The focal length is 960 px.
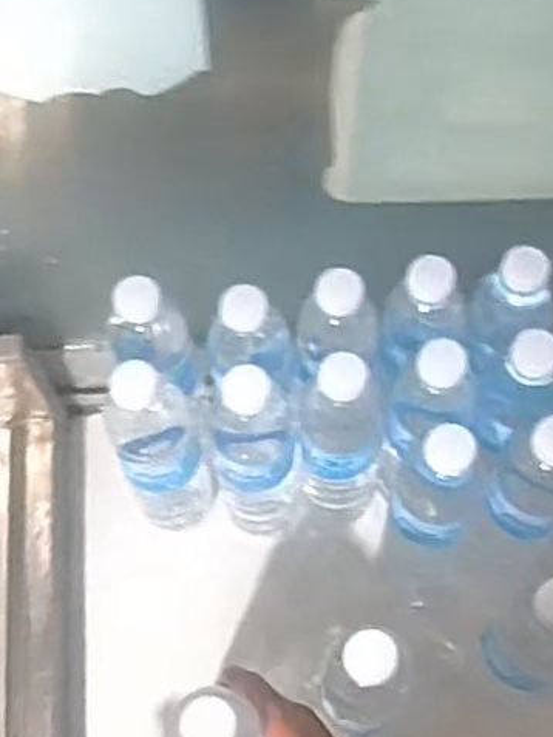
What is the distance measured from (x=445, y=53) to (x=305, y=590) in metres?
0.411

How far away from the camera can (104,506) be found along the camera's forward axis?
793mm

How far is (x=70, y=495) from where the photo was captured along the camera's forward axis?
2.633 ft

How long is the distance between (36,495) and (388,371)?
0.295m

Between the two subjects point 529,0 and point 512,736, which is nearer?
point 529,0

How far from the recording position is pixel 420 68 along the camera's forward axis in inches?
22.45

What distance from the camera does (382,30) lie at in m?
0.546

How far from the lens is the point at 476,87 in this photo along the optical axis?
1.923ft

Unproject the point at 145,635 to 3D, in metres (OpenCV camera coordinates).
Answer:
(-0.105, 0.215, 0.745)

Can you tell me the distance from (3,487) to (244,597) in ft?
0.698

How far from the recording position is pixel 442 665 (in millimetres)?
731

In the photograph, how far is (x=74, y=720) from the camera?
0.708 m

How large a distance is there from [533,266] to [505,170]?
65 mm

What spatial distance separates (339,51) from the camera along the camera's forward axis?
562 mm

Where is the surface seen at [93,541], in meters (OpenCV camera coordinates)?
(-0.151, 0.144, 0.777)

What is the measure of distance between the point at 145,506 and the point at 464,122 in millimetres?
386

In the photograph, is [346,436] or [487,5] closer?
[487,5]

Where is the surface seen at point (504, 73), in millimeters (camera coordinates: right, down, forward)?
(130, -164, 580)

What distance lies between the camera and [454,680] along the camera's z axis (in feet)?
2.383

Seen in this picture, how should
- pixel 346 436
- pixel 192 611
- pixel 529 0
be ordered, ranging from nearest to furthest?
pixel 529 0 < pixel 346 436 < pixel 192 611

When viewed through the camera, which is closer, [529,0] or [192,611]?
[529,0]

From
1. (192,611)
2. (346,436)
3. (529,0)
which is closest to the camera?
(529,0)

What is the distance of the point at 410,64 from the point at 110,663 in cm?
47.8
